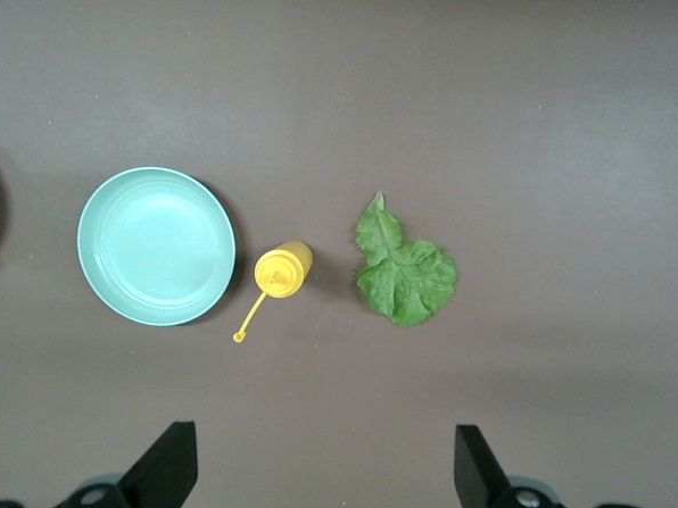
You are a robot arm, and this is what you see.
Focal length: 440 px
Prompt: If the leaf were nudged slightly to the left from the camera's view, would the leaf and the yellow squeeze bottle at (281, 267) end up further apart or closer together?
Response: closer together

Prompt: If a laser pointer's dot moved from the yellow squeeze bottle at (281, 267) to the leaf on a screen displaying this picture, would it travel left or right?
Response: right

